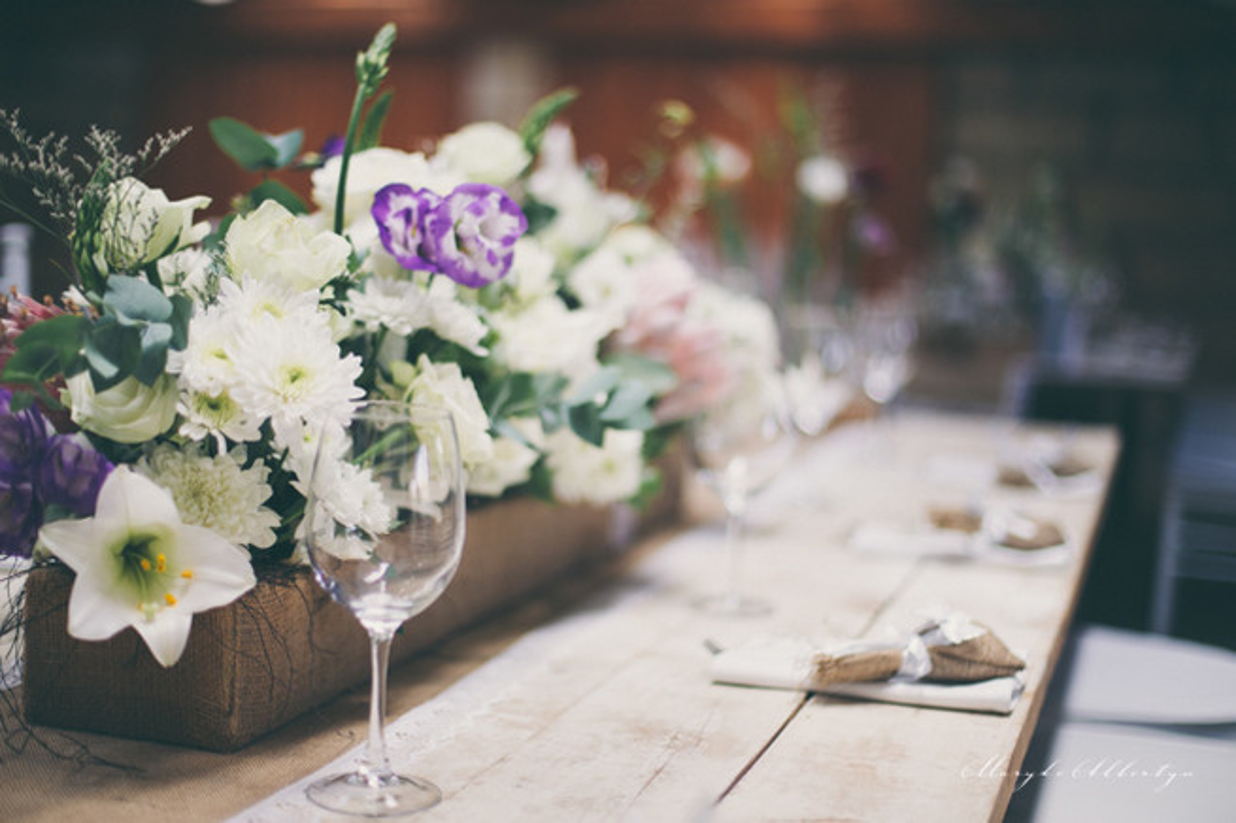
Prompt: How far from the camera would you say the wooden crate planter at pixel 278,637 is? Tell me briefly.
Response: About 1.23 m.

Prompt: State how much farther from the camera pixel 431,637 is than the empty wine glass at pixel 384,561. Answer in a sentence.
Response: My estimate is 0.31 m.

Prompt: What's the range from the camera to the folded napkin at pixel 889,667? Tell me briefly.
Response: Estimated at 1.32 m.

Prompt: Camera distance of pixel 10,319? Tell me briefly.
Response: Approximately 1.18 m.

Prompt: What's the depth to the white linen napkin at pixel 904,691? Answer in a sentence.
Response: That's 1.31 m.

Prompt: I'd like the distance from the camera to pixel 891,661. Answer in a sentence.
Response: I'd estimate 1.32 m.

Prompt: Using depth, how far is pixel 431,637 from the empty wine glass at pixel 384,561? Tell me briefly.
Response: Approximately 0.32 m.

